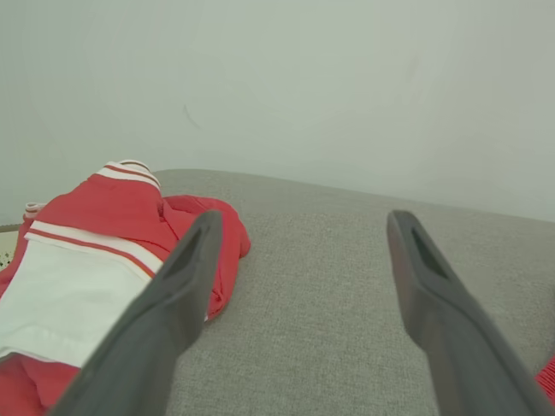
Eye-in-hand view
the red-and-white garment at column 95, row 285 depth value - 10 in
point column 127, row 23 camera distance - 22 in
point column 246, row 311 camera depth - 11 in
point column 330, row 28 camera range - 21 in
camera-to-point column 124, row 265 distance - 11 in
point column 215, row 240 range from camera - 4 in
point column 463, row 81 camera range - 21 in
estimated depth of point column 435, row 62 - 20 in
